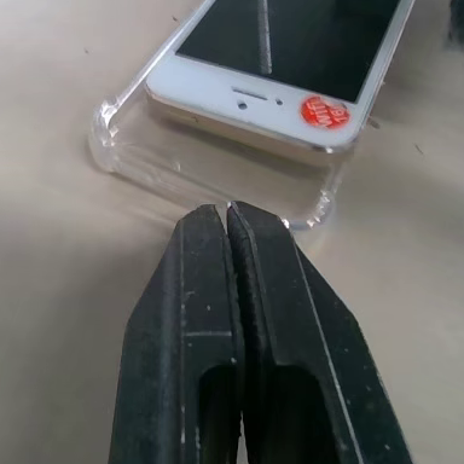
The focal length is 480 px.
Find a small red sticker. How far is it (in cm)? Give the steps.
Position in the image: (323, 115)
Endpoints: (303, 106), (347, 123)
Apparent size = sqrt((347 - 303)**2 + (123 - 106)**2) = 47 px
True size ~ 1.1 cm
Depth = focal length * true size / apparent size = 480 * 1.1 / 47 = 11.2 cm
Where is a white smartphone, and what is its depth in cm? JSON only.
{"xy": [280, 58], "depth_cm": 12.3}
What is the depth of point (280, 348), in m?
0.06
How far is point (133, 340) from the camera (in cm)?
6.4
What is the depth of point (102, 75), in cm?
13.3
